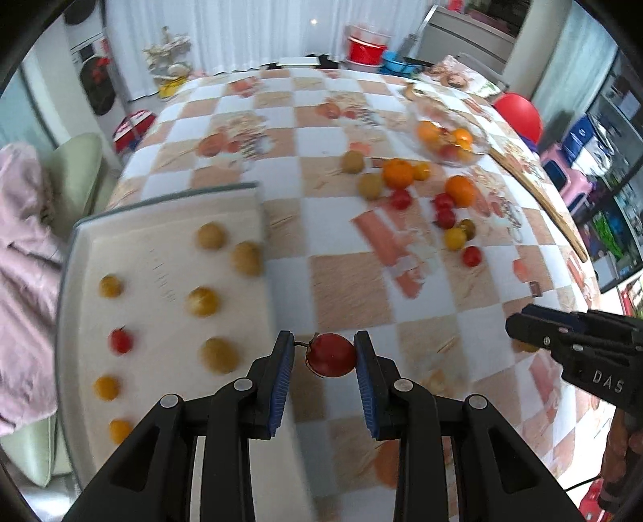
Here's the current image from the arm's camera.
Operator: right or left: where does the white tray at (169, 225) have to go to get to the smooth red tomato at (332, 355)?
Robot: Right
Operator: Camera-relative depth: does the white tray at (169, 225) move closer or farther to get to the smooth red tomato at (332, 355)?
Robot: Closer
Operator: If the smooth red tomato at (332, 355) is your reference, is the white tray at (169, 225) up or down in this image?
Robot: Up
Operator: If the fingers spread to 1.1 cm, is the smooth red tomato at (332, 355) too wide for them?
Robot: Yep
